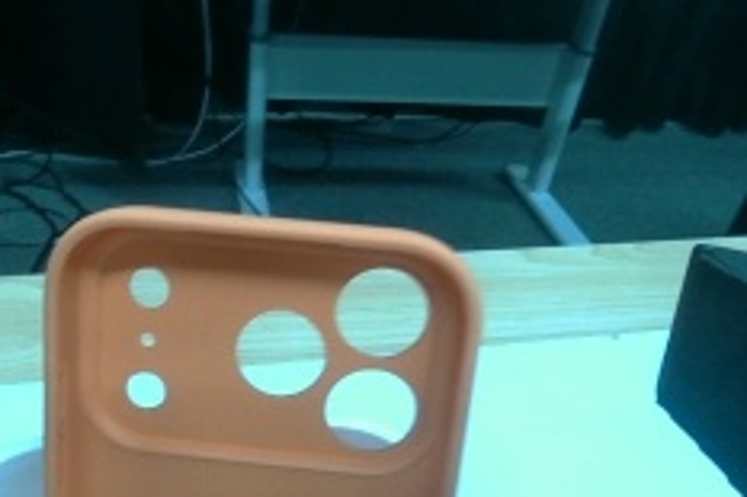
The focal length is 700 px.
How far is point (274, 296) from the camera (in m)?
0.12
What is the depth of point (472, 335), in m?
0.12
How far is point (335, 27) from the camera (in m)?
1.61
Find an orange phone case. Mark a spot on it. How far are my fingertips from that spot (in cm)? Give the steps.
Where the fingertips would meet: at (314, 281), depth ~ 10.8 cm
Orange phone case: at (261, 472), depth ~ 13.5 cm
Ahead = object depth - fingertip depth = 13.5 - 10.8 = 2.7 cm
Right of the fingertips ~ -0.9 cm
Down from the fingertips ~ 3.6 cm
Distance = sqrt(ahead**2 + right**2 + down**2) = sqrt(2.7**2 + (-0.9)**2 + 3.6**2) = 4.6 cm
